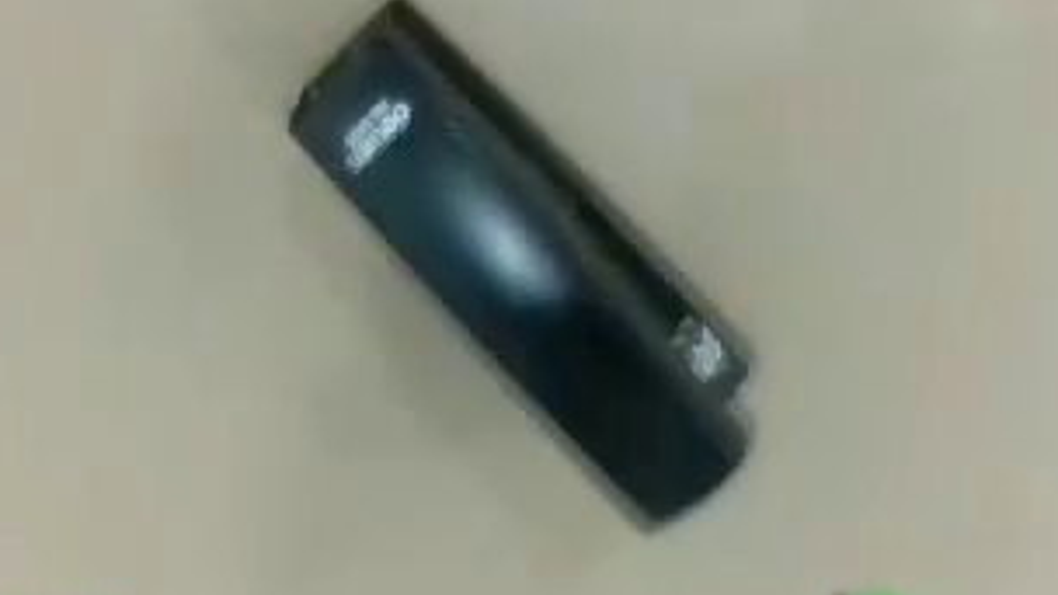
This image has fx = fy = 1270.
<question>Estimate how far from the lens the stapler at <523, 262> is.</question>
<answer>24.2 centimeters</answer>
